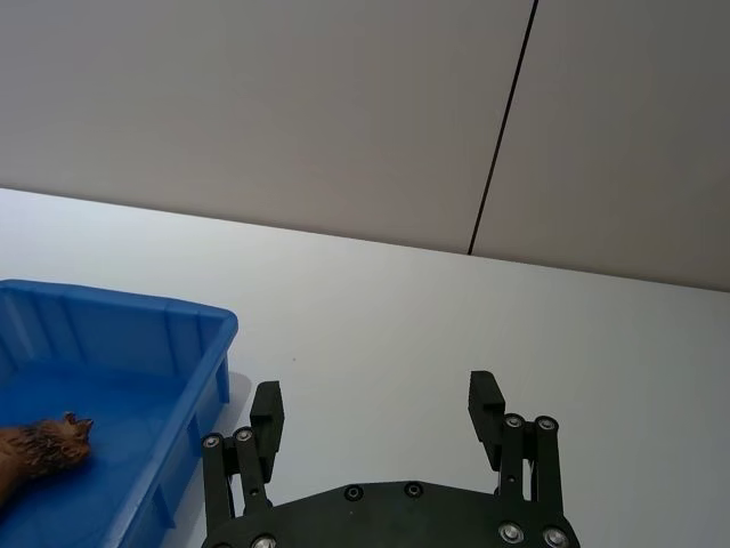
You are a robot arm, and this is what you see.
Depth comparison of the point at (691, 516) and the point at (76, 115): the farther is the point at (76, 115).
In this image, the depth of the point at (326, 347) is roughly 40.3 cm.
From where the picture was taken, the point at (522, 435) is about 14.5 cm away.
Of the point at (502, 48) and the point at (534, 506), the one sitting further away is the point at (502, 48).
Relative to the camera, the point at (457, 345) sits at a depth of 42.2 cm.
